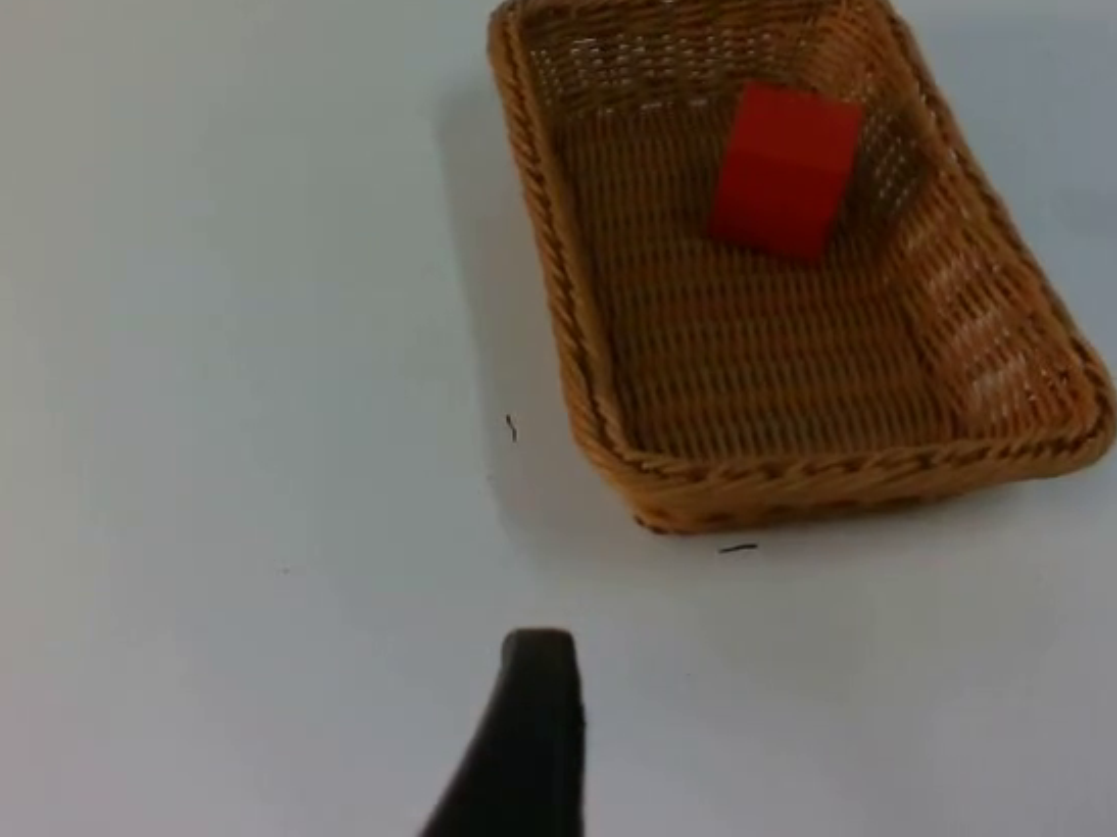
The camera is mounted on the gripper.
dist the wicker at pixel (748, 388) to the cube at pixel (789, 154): 10cm.
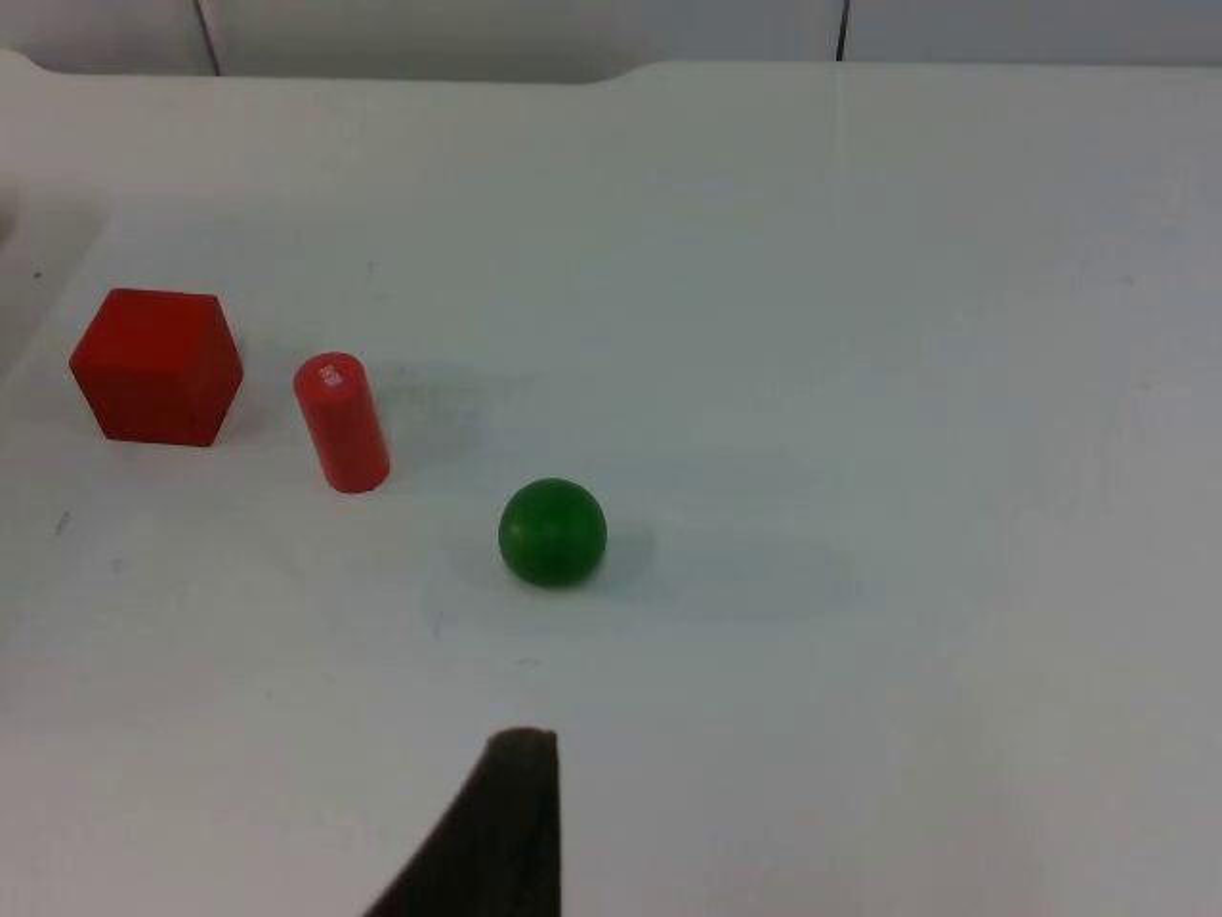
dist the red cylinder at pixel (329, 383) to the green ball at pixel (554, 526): 11cm.
